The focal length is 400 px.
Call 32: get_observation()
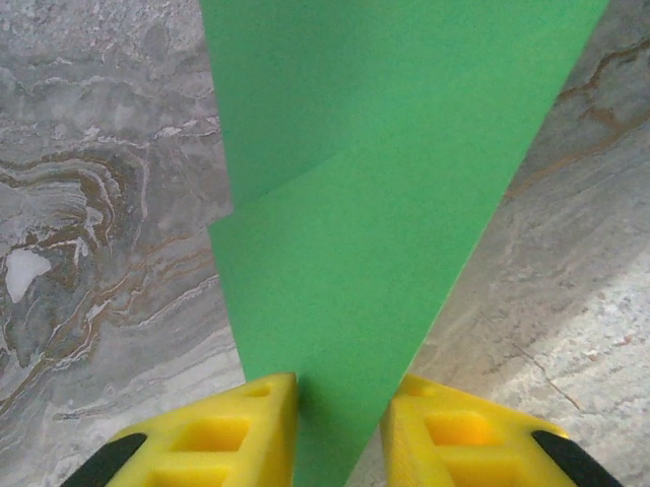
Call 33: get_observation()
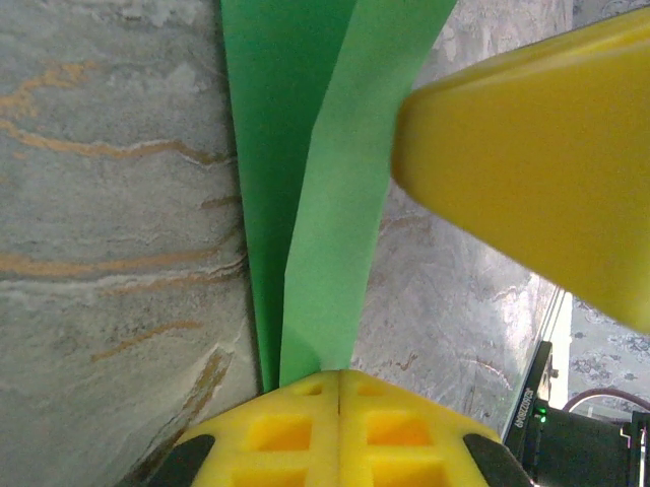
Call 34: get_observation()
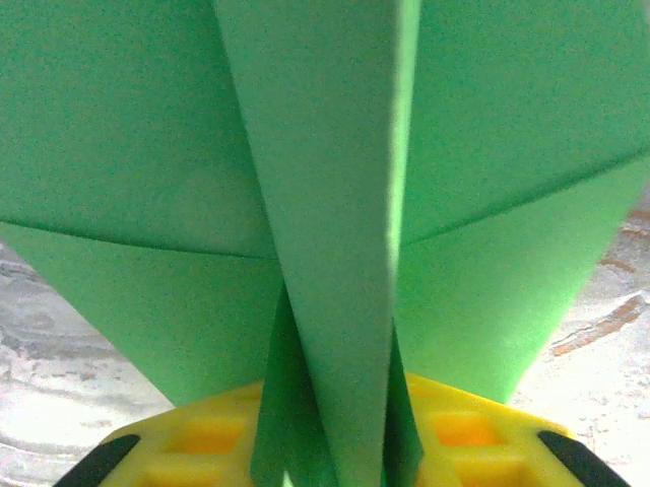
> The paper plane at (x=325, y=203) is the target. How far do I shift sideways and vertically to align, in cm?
Left by 0.2 cm, up by 5.4 cm.
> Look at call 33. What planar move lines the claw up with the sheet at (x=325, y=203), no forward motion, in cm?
Left by 0.2 cm, up by 4.3 cm.
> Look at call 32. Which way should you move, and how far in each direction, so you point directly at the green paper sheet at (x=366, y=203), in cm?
Right by 0.6 cm, up by 4.2 cm.
